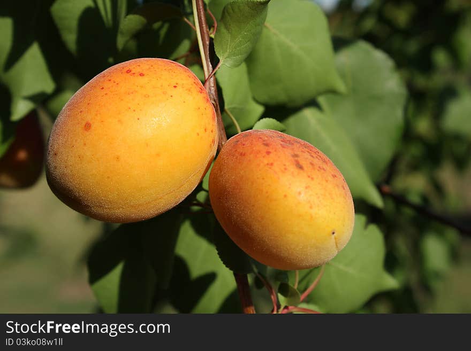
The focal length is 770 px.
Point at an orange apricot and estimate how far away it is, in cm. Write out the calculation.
Location: (133, 141)
Edges: (60, 199), (202, 85)
Span in pixels = √((202 - 60)² + (199 - 85)²) = 182 px
True span ≈ 4.8 cm
Depth = focal length · true span / span in pixels = 770 · 4.8 / 182 = 20.3 cm
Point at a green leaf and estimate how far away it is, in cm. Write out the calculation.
Location: (369, 103)
Edges: (358, 40), (378, 177)
Span in pixels = √((378 - 358)² + (177 - 40)²) = 138 px
True span ≈ 6.1 cm
Depth = focal length · true span / span in pixels = 770 · 6.1 / 138 = 34.0 cm
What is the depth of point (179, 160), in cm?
20.7
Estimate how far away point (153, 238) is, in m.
0.256
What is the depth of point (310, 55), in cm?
27.4
